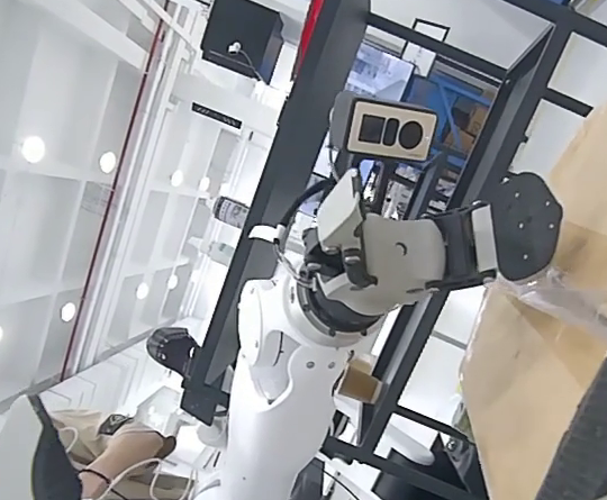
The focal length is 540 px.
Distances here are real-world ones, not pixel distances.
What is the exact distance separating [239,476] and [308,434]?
8.6 centimetres

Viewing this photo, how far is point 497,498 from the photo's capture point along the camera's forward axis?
266mm

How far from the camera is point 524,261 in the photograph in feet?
0.962

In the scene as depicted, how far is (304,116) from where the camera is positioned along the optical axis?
968mm

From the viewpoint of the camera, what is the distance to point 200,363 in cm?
90.6

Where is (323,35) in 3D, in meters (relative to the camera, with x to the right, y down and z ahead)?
(0.028, -0.327, 0.898)

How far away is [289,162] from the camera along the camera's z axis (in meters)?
0.976

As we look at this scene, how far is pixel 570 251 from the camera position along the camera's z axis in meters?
0.302

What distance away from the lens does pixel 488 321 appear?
1.404 feet

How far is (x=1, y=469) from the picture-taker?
3.58 inches

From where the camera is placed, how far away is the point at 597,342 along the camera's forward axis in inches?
9.08

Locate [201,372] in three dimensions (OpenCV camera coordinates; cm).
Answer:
(-17.6, 21.2, 91.1)

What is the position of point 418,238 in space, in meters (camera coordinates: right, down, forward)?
(0.067, -0.004, 0.327)
